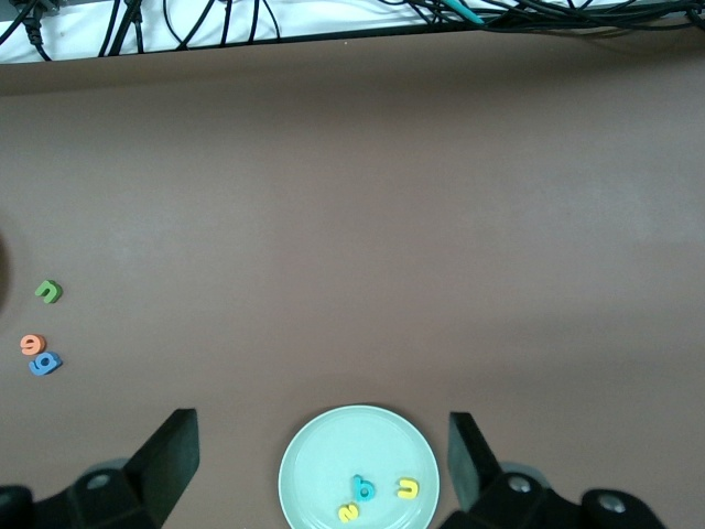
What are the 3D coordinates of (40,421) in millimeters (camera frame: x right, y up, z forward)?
(-407, -201, 546)

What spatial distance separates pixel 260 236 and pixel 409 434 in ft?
1.03

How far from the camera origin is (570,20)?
0.53 m

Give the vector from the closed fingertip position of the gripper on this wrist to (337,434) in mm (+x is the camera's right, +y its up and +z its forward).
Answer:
(-11, -155, 378)

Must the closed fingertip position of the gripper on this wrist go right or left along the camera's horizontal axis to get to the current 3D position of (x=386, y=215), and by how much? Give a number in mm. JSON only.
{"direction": "right", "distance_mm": 50}

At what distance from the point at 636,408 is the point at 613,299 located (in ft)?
0.47

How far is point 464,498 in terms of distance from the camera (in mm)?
125

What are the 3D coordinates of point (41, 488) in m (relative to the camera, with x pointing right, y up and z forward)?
(-0.406, -0.288, 0.547)

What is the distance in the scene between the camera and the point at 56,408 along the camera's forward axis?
1.790 ft

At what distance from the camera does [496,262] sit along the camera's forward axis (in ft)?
1.78

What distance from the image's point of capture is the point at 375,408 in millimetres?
533

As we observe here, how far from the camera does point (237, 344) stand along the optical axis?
545 mm

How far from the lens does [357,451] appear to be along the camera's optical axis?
0.54 metres

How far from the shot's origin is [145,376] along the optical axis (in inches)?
21.46

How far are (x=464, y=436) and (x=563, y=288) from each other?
47.7 centimetres

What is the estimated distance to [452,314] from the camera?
0.54 m

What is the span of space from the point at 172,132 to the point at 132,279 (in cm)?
19.5

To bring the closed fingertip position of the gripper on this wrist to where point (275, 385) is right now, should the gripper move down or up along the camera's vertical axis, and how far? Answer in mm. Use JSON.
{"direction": "down", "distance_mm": 92}

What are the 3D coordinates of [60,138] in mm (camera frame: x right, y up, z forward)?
(-379, 165, 543)

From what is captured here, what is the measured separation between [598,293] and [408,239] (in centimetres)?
25.5

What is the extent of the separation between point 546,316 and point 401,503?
0.992 feet

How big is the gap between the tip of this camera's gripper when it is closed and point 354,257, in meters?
0.39
